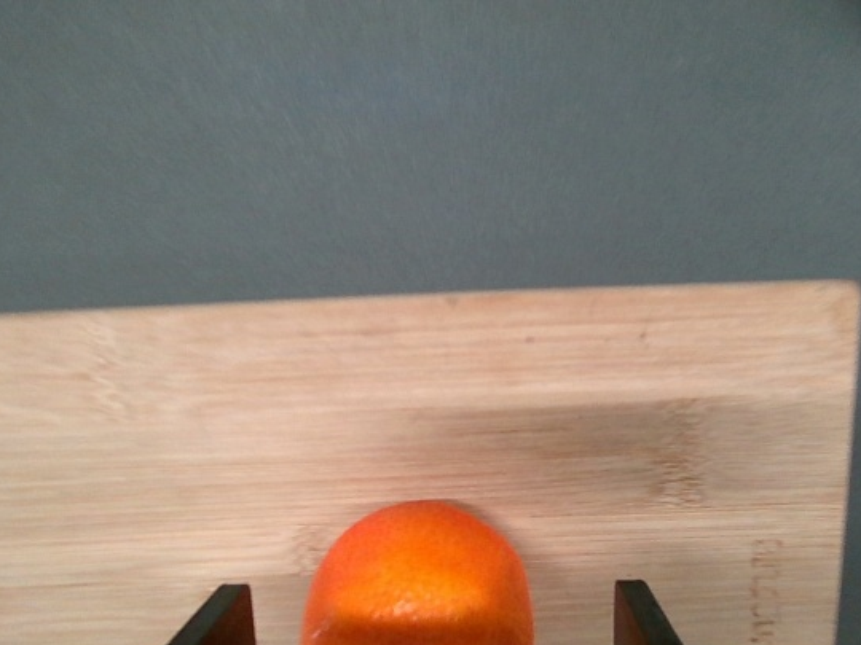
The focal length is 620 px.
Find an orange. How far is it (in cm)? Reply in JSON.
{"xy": [418, 621], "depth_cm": 15.7}
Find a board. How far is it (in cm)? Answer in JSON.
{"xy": [652, 433], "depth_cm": 19.9}
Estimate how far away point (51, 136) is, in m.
0.194
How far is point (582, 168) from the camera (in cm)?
19.7
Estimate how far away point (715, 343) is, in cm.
19.4
